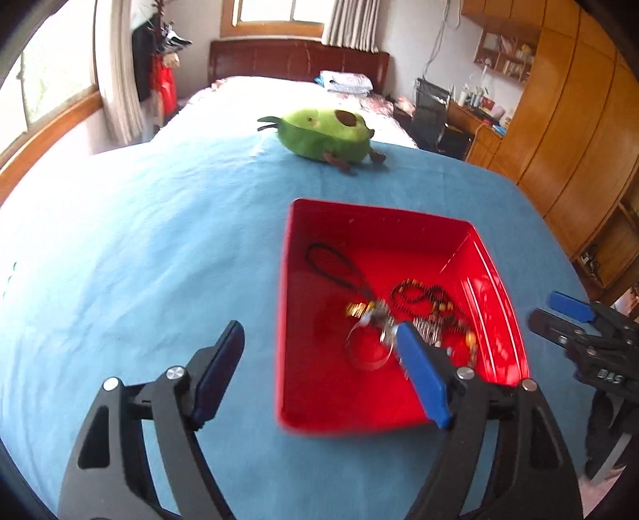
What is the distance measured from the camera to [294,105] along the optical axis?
1526 mm

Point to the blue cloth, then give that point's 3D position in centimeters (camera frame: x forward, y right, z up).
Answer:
[139, 260], at (26.1, -23.9, 0.3)

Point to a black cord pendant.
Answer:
(331, 263)

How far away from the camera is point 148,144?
46.2 cm

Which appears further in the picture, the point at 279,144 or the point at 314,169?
the point at 279,144

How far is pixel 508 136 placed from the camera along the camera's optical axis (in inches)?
54.19

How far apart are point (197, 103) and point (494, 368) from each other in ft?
7.500

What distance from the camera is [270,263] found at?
28.8cm

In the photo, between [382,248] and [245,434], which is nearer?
[245,434]

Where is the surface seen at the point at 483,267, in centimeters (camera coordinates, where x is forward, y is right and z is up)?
(26.9, 21.3, -0.7)

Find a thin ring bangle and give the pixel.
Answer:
(366,352)

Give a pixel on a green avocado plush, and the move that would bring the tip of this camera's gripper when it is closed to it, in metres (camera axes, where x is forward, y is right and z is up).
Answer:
(326, 133), offset (0.262, 0.010, 0.262)

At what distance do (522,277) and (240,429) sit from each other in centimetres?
49.2

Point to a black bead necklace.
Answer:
[423,294]

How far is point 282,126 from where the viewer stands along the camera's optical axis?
393mm

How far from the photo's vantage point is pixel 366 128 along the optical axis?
1.389ft

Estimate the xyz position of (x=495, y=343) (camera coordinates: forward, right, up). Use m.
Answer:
(0.229, 0.211, -0.098)

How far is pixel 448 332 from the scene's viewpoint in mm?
260

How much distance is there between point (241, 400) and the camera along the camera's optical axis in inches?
7.53

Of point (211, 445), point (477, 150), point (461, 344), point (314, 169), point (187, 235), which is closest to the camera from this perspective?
point (211, 445)

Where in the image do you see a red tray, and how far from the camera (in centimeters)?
[340, 404], 20.3 centimeters

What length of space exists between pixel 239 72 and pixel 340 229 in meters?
2.523

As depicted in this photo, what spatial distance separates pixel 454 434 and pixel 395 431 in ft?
0.614
